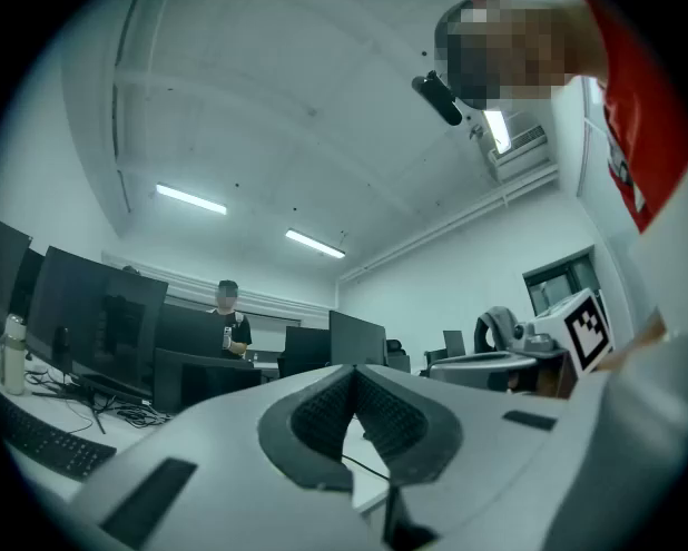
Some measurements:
Q: I'd like to know which is nearer the camera: the point at 218,267 or the point at 351,360.
A: point at 351,360
Q: Which is the closer of the two, the point at 455,176 or the point at 409,129?
A: point at 409,129
Q: what depth is the point at 451,335 at
(in m) Digits only.
A: 1.69
